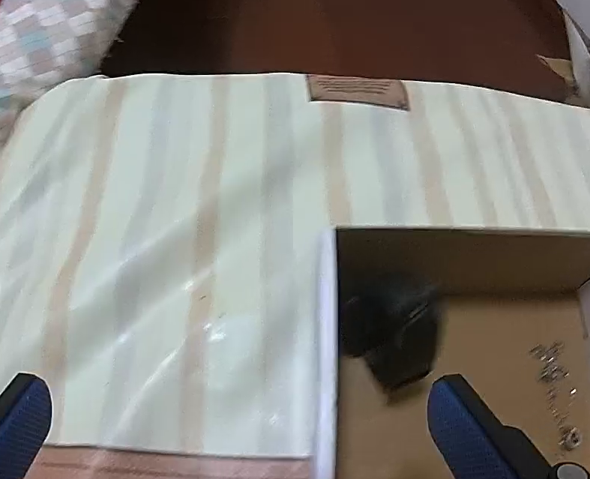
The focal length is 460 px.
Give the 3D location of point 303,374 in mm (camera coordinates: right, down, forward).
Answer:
(6, 69, 229)

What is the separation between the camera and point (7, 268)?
24.8 centimetres

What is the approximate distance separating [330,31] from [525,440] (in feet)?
3.790

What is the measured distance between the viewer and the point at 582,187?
29.7cm

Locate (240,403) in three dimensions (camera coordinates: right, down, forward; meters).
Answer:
(-0.026, 0.083, 0.220)

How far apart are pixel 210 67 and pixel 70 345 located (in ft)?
2.967

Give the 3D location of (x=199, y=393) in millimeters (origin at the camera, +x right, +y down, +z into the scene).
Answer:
(-47, 78, 221)

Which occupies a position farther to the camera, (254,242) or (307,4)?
(307,4)

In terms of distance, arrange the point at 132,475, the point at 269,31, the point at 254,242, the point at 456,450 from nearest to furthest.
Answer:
the point at 456,450, the point at 132,475, the point at 254,242, the point at 269,31

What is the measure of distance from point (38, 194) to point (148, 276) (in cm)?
10.7

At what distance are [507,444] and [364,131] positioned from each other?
0.841 ft

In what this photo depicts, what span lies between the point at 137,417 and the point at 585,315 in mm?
267

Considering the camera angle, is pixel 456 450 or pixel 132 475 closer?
pixel 456 450

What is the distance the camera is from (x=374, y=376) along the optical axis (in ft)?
0.745

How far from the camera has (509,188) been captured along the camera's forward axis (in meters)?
0.294

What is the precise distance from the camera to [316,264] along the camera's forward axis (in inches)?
10.04

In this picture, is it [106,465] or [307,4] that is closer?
[106,465]

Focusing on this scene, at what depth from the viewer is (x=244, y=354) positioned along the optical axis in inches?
9.15

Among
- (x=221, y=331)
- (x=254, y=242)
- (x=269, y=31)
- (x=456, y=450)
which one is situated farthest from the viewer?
(x=269, y=31)

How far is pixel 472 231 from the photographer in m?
0.194

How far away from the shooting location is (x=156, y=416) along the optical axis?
0.700 ft

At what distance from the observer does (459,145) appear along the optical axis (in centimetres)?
30.8

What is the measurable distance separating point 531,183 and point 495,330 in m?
0.118
